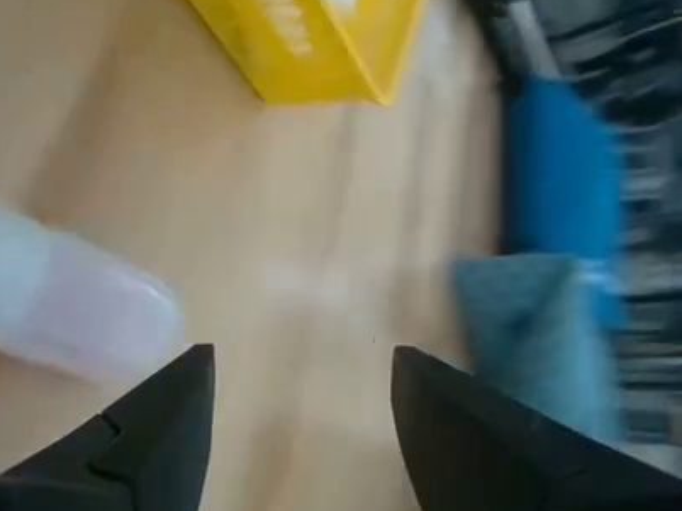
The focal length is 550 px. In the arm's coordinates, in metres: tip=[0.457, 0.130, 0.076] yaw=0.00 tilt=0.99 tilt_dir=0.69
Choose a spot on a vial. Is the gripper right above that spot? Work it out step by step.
Vial: at (46, 309)
Going straight down, the gripper lands at: (126, 368)
Offset right in the image ~ -0.026 m
Offset up in the image ~ 0.013 m
Image right, in the arm's axes = (cos(yaw), sin(yaw)) = (cos(0.00), sin(0.00)) = (1.000, 0.000)
Image up, in the arm's axes = (-sin(yaw), cos(yaw)) = (0.000, 1.000)
Move = offset right * image right + offset up * image up = -0.026 * (1.000, 0.000) + 0.013 * (0.000, 1.000) = (-0.026, 0.013) m
New position = tip + move = (0.457, 0.130) + (-0.026, 0.013) = (0.431, 0.143) m
Distance to move = sqrt((-0.026)**2 + 0.013**2) = 0.029 m
Lined up (within 0.02 m)? 0.029 >= 0.02, so no
